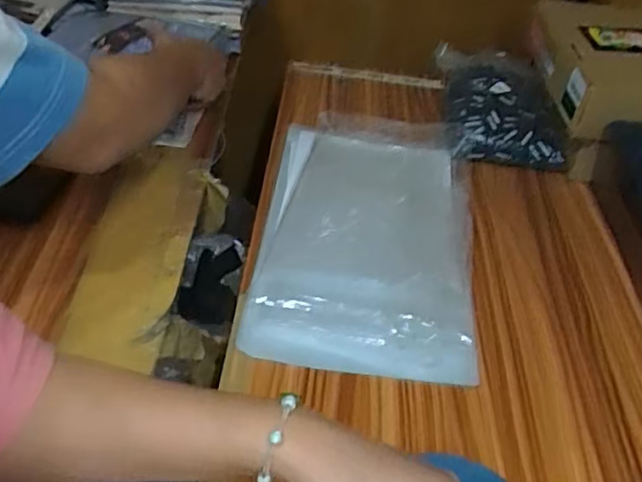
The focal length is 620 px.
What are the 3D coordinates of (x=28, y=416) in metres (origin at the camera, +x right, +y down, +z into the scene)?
(-0.151, 0.091, 0.322)

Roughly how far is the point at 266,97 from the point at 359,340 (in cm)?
61.4

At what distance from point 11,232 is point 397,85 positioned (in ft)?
2.013

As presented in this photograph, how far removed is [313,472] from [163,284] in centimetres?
36.9

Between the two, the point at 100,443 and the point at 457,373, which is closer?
the point at 100,443

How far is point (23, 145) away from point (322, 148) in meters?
0.432

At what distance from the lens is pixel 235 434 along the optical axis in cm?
32.2

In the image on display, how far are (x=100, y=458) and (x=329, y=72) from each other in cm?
79.5

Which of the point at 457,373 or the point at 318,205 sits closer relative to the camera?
the point at 457,373

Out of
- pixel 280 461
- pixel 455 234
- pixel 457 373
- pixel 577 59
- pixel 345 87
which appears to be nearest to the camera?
pixel 280 461

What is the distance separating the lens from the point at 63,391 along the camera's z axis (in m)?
0.331

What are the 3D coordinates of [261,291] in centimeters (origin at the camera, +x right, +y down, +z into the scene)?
(-6.0, 5.1, 63.3)

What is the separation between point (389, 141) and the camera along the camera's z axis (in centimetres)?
85.1

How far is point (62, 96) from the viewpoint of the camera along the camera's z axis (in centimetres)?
46.9

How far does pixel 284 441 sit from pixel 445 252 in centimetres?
41.4

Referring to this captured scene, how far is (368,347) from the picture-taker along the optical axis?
1.975 feet

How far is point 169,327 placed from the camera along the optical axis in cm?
61.6

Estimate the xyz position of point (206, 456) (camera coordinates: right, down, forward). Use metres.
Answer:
(-0.060, 0.113, 0.329)

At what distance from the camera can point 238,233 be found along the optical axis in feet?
2.647

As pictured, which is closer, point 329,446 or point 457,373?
point 329,446

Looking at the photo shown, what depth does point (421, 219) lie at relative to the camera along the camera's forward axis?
725 mm

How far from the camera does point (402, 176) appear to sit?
0.797 metres

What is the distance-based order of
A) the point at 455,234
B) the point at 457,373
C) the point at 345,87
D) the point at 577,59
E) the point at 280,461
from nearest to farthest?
the point at 280,461
the point at 457,373
the point at 455,234
the point at 577,59
the point at 345,87
